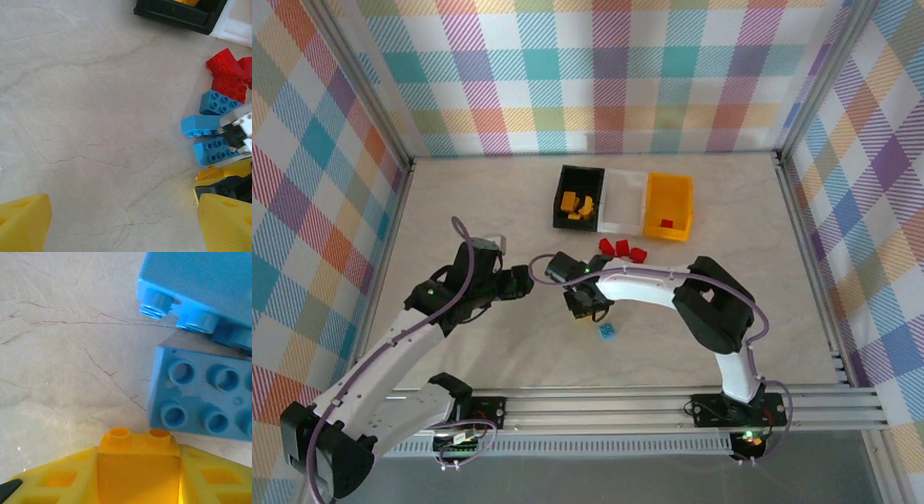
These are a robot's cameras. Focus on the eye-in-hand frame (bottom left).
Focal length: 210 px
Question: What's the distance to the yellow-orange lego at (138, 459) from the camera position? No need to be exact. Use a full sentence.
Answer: The estimated depth of the yellow-orange lego at (138, 459) from the camera is 8 centimeters.

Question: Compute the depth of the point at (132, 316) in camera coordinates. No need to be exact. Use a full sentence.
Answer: From where the picture was taken, the point at (132, 316) is about 9 centimeters away.

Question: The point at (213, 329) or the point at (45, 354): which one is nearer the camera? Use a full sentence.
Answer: Looking at the point at (213, 329) and the point at (45, 354), the camera sits closer to the point at (213, 329).

